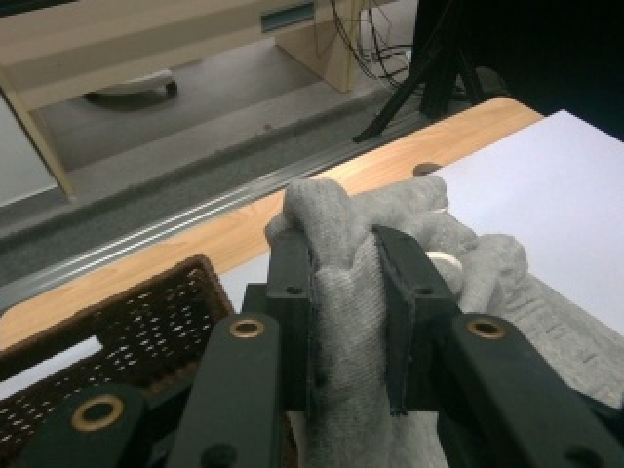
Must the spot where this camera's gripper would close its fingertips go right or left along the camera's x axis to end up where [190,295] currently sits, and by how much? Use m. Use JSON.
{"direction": "left", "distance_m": 0.105}

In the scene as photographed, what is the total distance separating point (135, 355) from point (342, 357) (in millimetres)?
310

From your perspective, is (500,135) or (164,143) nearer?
(500,135)

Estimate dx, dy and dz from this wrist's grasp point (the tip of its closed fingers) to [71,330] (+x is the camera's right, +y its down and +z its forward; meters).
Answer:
(-0.175, 0.059, 0.176)

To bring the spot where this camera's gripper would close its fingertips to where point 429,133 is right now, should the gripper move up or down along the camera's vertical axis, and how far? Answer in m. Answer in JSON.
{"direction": "up", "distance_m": 0.162}

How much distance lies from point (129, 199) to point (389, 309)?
1511 mm

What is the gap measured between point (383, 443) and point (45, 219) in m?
1.583

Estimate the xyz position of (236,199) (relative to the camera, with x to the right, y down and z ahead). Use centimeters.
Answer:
(-25.5, -11.6, 143.5)

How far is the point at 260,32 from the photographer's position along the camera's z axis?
1508 mm

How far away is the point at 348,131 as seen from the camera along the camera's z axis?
168.0 cm

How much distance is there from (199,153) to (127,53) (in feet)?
1.374

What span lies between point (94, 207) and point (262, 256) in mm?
1171

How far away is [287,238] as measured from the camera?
11.0 centimetres

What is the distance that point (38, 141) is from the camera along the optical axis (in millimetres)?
1272

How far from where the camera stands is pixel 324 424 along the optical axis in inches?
3.58

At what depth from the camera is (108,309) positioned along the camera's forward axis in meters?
0.299

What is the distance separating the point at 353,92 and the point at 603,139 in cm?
134.6

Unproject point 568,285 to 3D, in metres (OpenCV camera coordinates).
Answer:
(0.269, 0.054, 0.446)

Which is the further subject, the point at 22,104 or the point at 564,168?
the point at 22,104

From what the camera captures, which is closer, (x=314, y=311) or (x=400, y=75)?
(x=314, y=311)

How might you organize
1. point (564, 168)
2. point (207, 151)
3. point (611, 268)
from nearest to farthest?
point (611, 268), point (564, 168), point (207, 151)

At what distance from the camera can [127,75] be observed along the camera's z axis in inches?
52.44

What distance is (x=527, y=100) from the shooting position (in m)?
1.476

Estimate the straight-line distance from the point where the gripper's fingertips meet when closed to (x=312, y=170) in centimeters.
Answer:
143.3

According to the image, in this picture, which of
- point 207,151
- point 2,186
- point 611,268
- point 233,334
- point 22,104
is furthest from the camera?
point 207,151

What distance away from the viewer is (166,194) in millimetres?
1465

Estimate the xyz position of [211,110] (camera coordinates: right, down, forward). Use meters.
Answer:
(-0.425, -0.523, 1.779)
